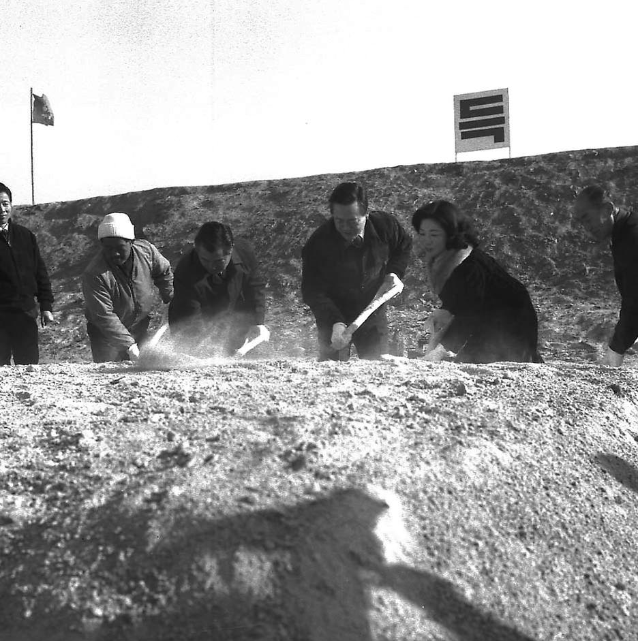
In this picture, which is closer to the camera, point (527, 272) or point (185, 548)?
point (185, 548)

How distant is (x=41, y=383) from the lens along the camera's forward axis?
3818 mm

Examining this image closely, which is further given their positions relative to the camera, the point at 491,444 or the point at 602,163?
the point at 602,163

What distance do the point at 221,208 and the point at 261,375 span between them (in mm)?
15220

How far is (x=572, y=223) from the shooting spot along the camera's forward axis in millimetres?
15914

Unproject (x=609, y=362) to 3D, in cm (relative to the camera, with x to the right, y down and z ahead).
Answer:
(140, 20, 458)

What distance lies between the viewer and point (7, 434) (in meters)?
3.08

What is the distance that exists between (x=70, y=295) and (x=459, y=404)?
46.5 ft

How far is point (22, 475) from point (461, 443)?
1.35 meters

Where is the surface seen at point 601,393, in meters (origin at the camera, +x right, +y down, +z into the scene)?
(1.14, 0.29, 3.83)

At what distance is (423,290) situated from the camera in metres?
14.4

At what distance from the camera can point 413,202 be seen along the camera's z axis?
17.2m

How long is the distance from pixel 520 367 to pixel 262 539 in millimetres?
1917

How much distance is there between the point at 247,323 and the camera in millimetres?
4997

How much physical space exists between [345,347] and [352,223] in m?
0.64

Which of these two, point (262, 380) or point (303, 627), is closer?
point (303, 627)

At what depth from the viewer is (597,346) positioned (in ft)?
36.5

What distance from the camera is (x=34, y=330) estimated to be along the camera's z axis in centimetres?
502

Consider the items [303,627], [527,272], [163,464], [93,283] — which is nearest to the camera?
[303,627]

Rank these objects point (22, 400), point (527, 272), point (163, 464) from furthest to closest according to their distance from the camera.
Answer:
point (527, 272) → point (22, 400) → point (163, 464)

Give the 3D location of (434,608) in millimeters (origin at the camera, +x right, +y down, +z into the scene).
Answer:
(290, 724, 2374)

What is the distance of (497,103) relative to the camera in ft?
56.7

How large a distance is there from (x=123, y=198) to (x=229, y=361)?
646 inches
